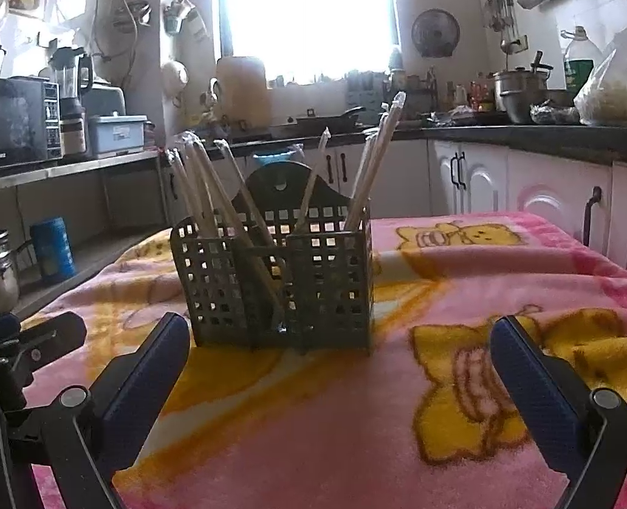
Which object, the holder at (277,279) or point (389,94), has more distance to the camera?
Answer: The more distant is point (389,94).
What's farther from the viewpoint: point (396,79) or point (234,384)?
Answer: Point (396,79) is farther.
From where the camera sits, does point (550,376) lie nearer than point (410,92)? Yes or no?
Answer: yes
